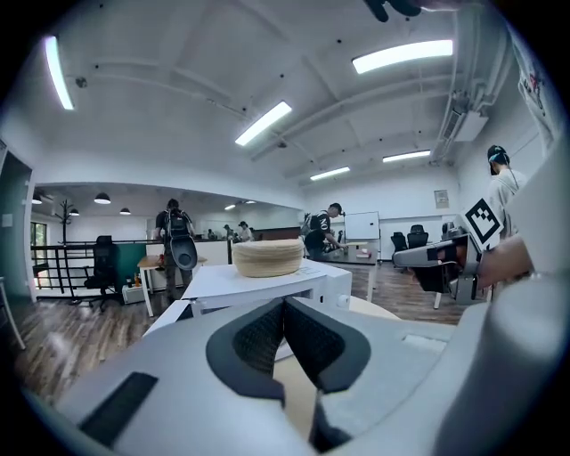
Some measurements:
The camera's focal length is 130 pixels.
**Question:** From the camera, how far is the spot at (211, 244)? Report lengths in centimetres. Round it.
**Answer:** Its depth is about 291cm.

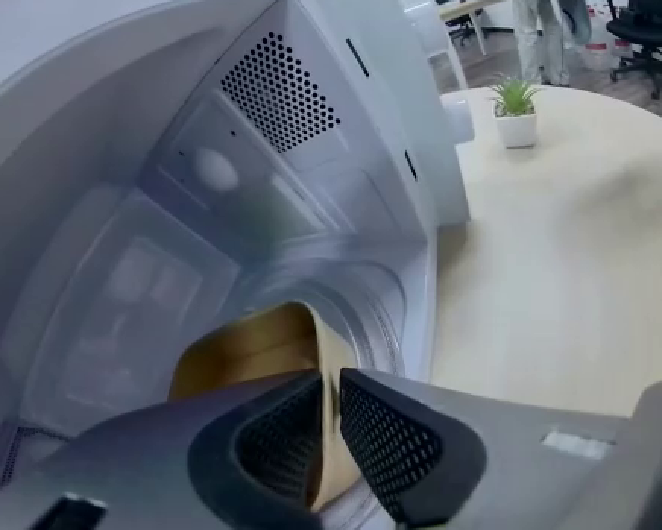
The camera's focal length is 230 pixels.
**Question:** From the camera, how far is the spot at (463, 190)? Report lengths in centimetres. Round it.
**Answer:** Its depth is about 17cm.

